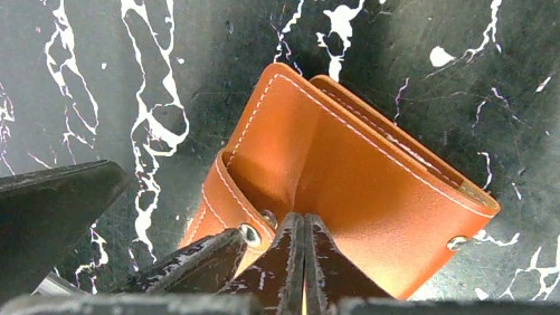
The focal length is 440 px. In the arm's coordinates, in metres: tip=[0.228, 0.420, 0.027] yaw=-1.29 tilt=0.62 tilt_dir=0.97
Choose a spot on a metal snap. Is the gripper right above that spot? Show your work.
Metal snap: at (247, 230)
Spot straight below the gripper: (323, 208)
Error right in the image ≈ -0.016 m
Error up in the image ≈ 0.001 m
Image right, in the arm's axes = (cos(yaw), sin(yaw)) = (cos(-1.29), sin(-1.29)) = (0.277, -0.961)
Image up, in the arm's axes = (-sin(yaw), cos(yaw)) = (0.961, 0.277)
Move = error right × image right + error up × image up = -0.016 × (0.277, -0.961) + 0.001 × (0.961, 0.277) = (-0.003, 0.016) m
Target = tip + move = (0.228, 0.420) + (-0.003, 0.016) = (0.225, 0.436) m
Distance to move = √((-0.003)² + 0.016²) = 0.016 m
Lined up (within 0.02 m)? 0.016 < 0.02, so yes
